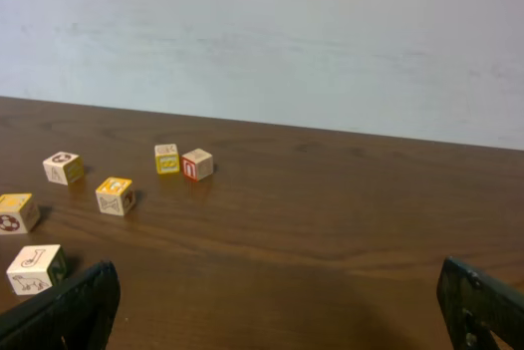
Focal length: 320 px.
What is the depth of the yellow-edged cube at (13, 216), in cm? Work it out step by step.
Physical size ≈ 4.1 cm
Endpoints: (12, 193), (14, 233)
Size in pixels = sqrt((14 - 12)^2 + (233 - 193)^2) = 40 px
Depth = focal length * physical size / size in pixels = 320 * 4.1 / 40 = 32.8 cm
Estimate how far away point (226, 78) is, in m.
0.577
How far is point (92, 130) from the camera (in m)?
0.543
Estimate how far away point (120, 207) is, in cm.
36.0
